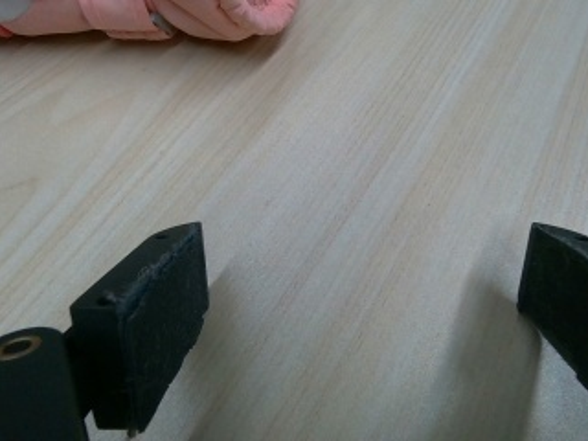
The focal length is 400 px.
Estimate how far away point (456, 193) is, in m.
0.121
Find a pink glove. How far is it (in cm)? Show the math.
Pixel: (230, 21)
Edge pixels: (15, 20), (291, 20)
Span in the image = 291 - 15 = 276 px
Actual span ≈ 9.8 cm
Distance from the camera = focal length * actual span / span in the image = 400 * 9.8 / 276 = 14.2 cm
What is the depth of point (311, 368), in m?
0.097
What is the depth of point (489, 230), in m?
0.115
